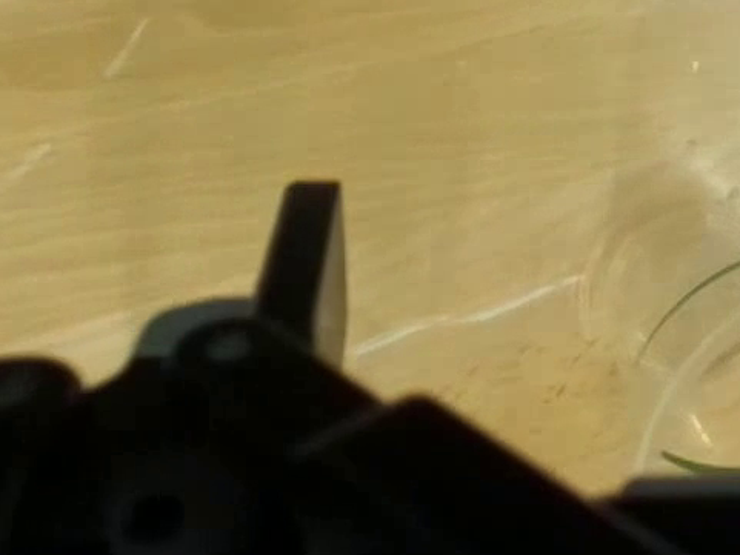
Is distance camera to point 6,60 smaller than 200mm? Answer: No
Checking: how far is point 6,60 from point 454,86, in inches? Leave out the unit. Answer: 4.6
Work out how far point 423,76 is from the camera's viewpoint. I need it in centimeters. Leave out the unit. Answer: 31.2
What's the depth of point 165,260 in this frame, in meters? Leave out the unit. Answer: 0.315
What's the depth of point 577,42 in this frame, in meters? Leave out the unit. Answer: 0.315
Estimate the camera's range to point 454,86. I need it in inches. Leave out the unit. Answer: 12.4
